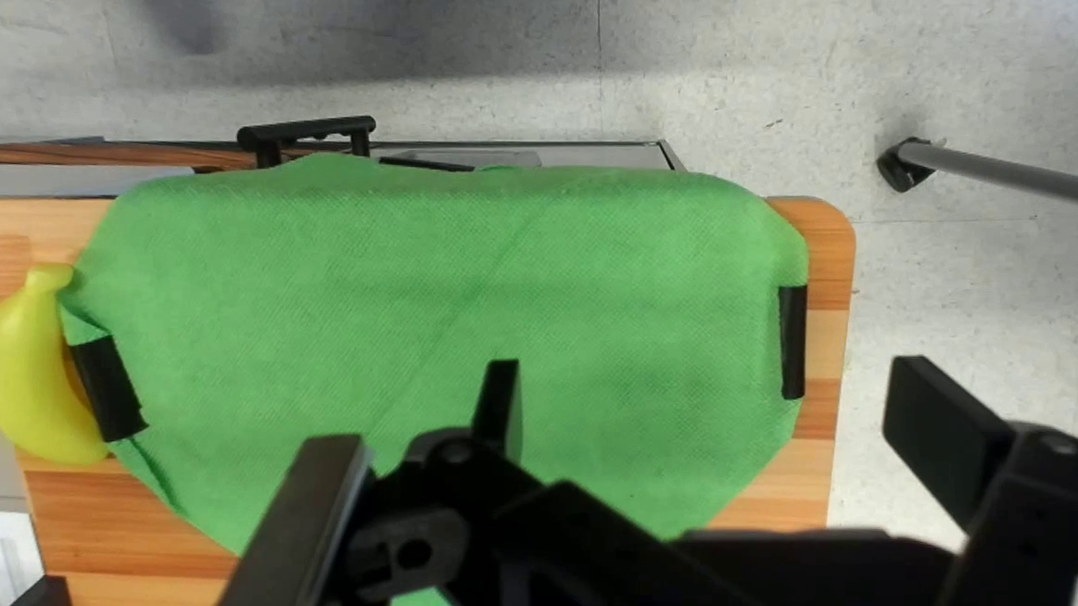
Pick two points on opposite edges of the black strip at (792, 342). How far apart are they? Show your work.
Real span: about 5.3 cm
Edge pixels: (792, 286), (792, 399)
Apparent span = 399 - 286 = 113 px
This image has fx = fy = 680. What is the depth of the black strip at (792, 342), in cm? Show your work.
Depth = focal length * real span / apparent span = 680 * 5.3 / 113 = 31.9 cm
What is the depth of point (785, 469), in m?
0.338
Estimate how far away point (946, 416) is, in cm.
13.7
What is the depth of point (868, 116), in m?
0.862
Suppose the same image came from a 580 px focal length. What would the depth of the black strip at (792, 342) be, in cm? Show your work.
Depth = focal length * real span / apparent span = 580 * 5.3 / 113 = 27.2 cm
